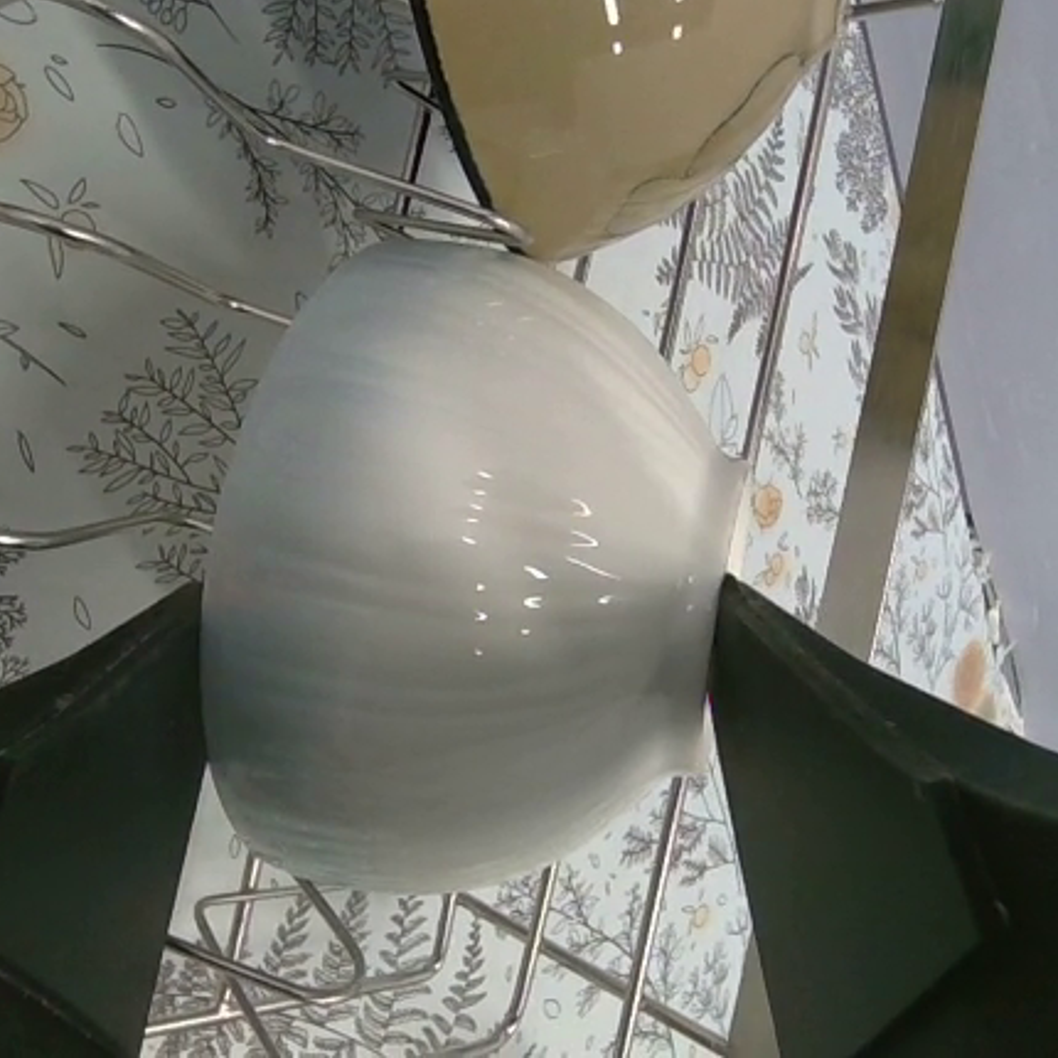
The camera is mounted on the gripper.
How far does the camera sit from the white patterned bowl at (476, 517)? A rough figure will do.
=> 12 centimetres
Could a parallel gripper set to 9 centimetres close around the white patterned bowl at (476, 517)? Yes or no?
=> yes
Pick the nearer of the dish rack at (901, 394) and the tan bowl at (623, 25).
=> the tan bowl
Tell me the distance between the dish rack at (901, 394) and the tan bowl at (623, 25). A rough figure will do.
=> 11 centimetres
